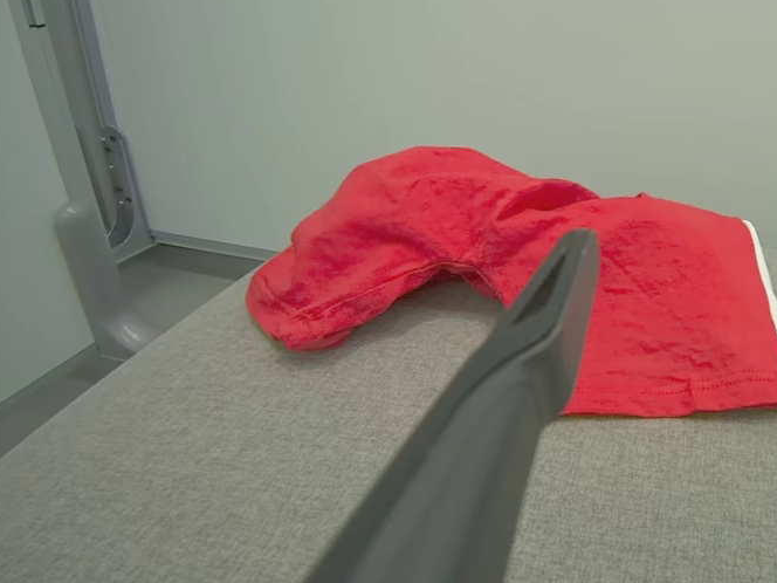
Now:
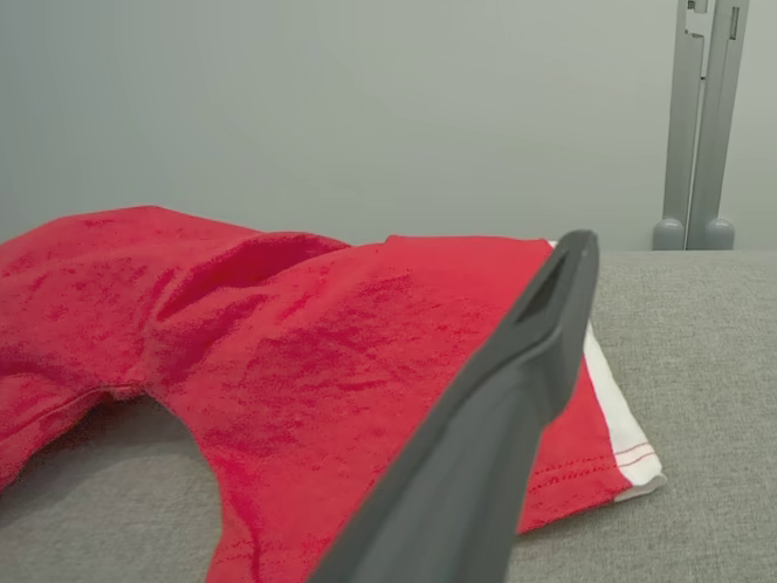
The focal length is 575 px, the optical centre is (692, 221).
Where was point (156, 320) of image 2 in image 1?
[494, 220]
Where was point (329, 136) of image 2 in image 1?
[533, 124]
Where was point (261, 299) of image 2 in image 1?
[560, 219]
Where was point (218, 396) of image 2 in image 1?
[525, 279]
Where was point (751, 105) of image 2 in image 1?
out of view
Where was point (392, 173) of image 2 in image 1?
[575, 161]
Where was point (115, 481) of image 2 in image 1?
[437, 329]
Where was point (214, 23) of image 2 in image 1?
[467, 23]
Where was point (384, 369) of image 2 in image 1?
[634, 282]
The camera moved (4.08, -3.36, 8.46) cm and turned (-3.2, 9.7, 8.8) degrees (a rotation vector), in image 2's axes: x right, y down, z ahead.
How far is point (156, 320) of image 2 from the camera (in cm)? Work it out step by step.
Match in image 1: (494, 220)
Lens distortion: too large to triangulate
Depth by eye ≈ 20.7 cm
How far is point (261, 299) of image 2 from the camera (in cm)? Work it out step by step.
Match in image 1: (560, 219)
Lens distortion: too large to triangulate
Depth by eye ≈ 22.3 cm
